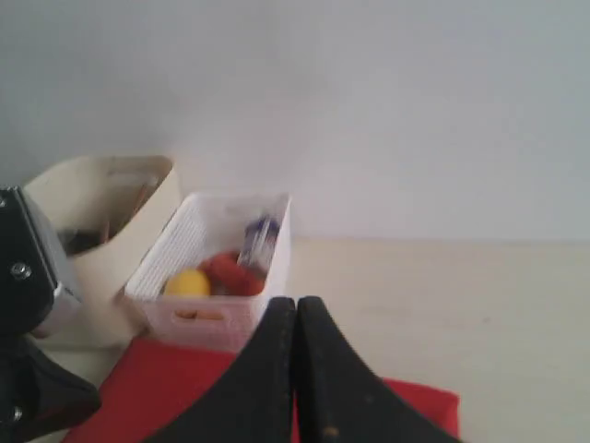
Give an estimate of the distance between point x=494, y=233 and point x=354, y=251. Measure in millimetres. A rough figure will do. Around 186 millimeters.
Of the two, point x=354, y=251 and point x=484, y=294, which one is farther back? Point x=354, y=251.
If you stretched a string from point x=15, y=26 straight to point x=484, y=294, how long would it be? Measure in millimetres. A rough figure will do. Around 646 millimeters.
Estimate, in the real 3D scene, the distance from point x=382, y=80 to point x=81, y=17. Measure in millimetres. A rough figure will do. Around 361 millimeters.
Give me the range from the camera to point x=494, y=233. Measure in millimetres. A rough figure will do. Around 607 millimeters.
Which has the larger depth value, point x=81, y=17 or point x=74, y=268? Point x=81, y=17.
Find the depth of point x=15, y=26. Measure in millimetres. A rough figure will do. Around 560 millimeters.
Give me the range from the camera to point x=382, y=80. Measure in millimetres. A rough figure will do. Around 523 millimeters.
